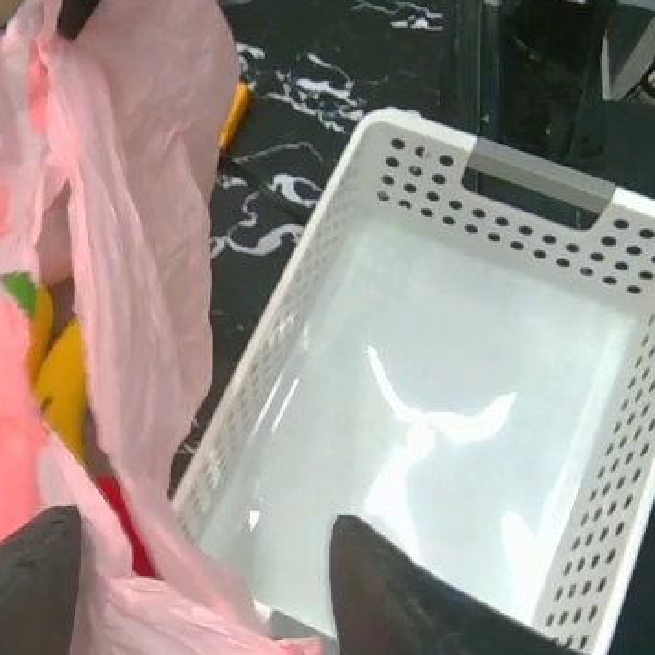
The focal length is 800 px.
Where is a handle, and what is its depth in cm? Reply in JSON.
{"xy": [540, 175], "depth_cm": 43.6}
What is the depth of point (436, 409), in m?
0.480
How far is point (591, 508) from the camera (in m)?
0.430
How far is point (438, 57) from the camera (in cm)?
57.2
